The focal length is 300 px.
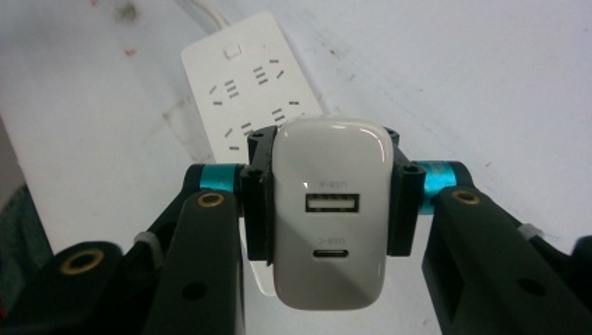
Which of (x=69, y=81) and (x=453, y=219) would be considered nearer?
(x=453, y=219)

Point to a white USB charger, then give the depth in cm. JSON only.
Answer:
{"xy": [330, 217], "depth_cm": 9.1}

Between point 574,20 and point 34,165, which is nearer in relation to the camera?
point 574,20

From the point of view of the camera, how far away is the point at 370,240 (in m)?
0.09

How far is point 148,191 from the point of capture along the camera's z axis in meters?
0.26

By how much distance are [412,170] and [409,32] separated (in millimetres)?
218

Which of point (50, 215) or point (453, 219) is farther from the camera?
point (50, 215)

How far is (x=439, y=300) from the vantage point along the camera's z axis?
73mm

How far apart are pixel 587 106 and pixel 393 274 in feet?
0.61

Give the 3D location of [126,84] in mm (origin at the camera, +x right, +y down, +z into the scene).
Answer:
(-166, -81, 296)

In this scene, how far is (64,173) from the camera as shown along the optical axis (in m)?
0.28

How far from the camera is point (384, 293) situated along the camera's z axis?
0.20m

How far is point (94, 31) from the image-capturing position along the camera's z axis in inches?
12.85

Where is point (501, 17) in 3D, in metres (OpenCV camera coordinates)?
(0.172, -0.125, 0.251)

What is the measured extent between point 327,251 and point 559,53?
0.27 metres

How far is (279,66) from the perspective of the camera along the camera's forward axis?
237mm

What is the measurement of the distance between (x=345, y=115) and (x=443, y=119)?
0.245ft

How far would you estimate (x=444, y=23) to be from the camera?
258 mm
